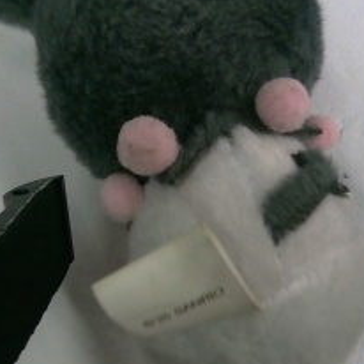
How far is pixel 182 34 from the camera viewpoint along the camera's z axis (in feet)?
0.205

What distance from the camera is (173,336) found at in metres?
0.056

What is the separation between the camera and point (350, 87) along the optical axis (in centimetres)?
11.4

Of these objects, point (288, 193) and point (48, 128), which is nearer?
point (288, 193)

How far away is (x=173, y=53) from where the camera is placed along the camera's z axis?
6.2cm

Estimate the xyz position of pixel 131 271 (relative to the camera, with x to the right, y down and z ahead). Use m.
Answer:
(-0.007, 0.012, 0.051)

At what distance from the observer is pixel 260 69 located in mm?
66

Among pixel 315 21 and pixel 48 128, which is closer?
pixel 315 21

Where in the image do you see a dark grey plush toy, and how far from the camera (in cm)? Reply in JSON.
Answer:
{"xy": [193, 99], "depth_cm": 6.4}

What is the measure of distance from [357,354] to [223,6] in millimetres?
98

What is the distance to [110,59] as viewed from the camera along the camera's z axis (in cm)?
6.3

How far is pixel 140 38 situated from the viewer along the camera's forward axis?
0.062 metres

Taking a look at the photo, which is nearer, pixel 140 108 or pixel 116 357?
pixel 140 108

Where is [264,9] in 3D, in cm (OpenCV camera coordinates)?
(1.4, -3.0, 6.6)

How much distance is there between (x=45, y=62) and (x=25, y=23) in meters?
0.022

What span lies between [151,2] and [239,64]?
0.018 m

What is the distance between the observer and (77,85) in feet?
0.218

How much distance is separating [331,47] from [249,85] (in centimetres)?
6.6
